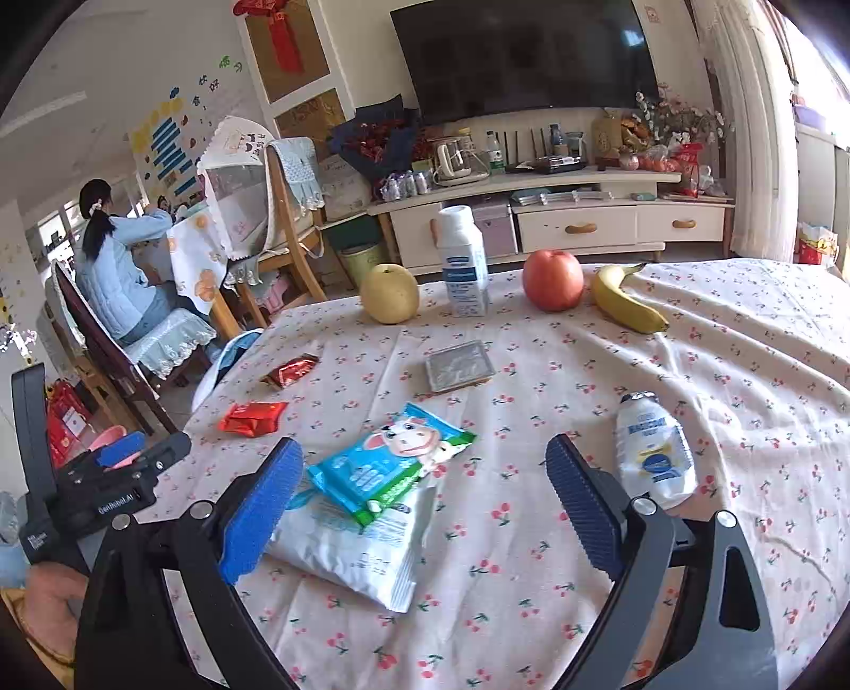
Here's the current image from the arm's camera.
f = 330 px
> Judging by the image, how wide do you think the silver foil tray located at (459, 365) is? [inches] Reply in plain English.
Measured across, the silver foil tray located at (459, 365) comes to 2.6 in.
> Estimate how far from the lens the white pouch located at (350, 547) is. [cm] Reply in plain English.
The distance from the camera to the white pouch located at (350, 547) is 18.4 cm.
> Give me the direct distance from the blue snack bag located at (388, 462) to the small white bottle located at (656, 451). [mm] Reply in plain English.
The distance separating the blue snack bag located at (388, 462) and the small white bottle located at (656, 451) is roughly 194 mm.
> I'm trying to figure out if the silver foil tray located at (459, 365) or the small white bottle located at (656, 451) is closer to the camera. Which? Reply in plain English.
Out of the silver foil tray located at (459, 365) and the small white bottle located at (656, 451), closest to the camera is the small white bottle.
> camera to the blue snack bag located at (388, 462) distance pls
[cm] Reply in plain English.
Relative to the camera, the blue snack bag located at (388, 462) sits at a depth of 22.6 cm.
